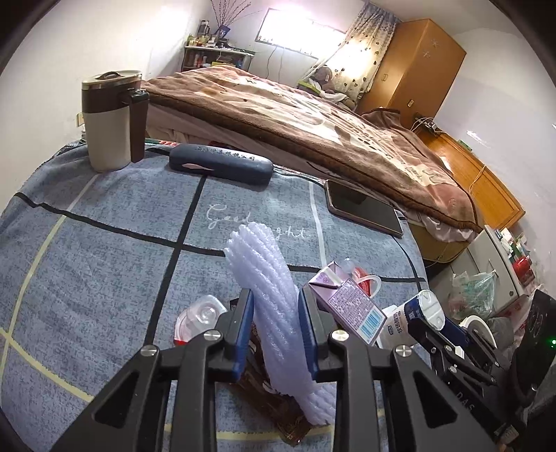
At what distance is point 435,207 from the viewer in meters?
0.71

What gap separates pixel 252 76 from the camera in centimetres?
138.6

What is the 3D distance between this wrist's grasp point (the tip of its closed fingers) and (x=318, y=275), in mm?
42

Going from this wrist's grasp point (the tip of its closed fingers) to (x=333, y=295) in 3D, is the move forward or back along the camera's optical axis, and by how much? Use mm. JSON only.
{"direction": "forward", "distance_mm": 19}

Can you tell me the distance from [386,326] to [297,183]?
0.23 m

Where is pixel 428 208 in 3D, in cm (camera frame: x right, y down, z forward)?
(62.2, -12.7, 70.1)

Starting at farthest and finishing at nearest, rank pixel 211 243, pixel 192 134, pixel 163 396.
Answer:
pixel 192 134 → pixel 211 243 → pixel 163 396

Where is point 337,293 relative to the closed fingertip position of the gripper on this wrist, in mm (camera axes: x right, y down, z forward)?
(47, 5, 21)

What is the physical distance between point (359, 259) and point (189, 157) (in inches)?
10.17

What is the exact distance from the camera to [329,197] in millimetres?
316

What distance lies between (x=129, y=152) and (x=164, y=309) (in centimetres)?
20.1

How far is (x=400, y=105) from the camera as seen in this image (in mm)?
1514

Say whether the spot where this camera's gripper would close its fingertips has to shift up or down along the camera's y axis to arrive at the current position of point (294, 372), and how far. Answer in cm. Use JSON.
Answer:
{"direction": "down", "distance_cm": 3.6}

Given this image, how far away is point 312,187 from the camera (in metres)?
0.32

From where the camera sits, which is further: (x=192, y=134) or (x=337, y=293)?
(x=192, y=134)

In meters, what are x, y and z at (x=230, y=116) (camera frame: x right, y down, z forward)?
(-0.123, -0.336, 0.508)

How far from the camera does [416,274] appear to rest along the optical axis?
0.866 ft

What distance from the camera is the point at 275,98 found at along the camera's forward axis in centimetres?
96.2

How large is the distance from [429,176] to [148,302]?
4.450ft

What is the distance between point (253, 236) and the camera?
139 millimetres

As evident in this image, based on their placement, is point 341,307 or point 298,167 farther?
point 298,167

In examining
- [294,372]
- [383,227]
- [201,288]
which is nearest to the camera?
[294,372]

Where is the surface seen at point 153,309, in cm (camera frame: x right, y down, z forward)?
(-9.8, 5.6, 14.5)

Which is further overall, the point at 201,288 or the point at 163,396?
the point at 201,288

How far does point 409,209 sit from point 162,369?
868mm

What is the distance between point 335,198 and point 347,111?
176.0 cm

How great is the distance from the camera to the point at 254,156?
0.29 m
